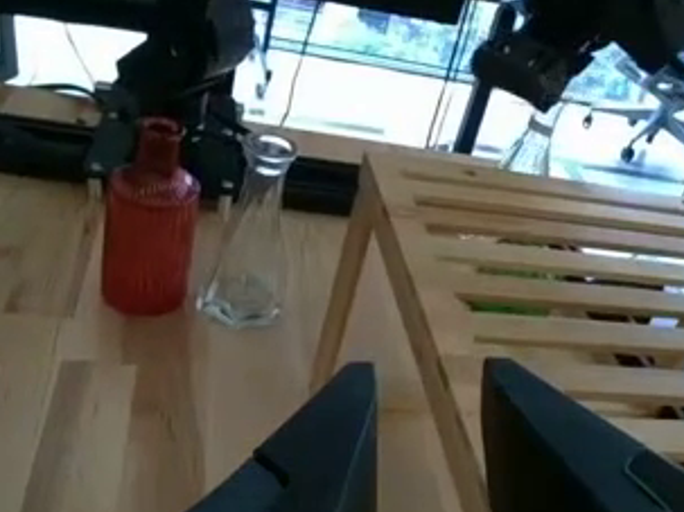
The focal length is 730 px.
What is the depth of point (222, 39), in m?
0.559
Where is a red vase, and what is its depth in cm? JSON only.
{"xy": [154, 190], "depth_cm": 46.2}
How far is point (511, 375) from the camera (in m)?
0.098
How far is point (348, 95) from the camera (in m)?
3.263
